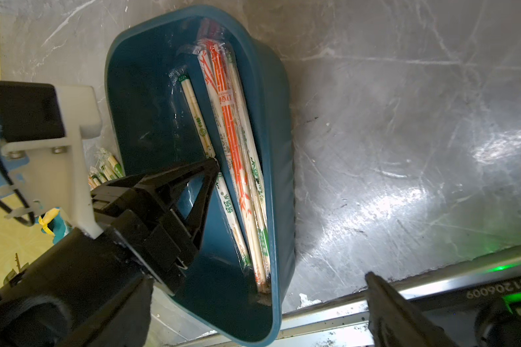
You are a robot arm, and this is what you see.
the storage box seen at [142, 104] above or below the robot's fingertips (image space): Above
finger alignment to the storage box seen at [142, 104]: Left 10.4 cm; up 3.7 cm
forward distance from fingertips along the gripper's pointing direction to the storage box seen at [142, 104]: 14.7 cm
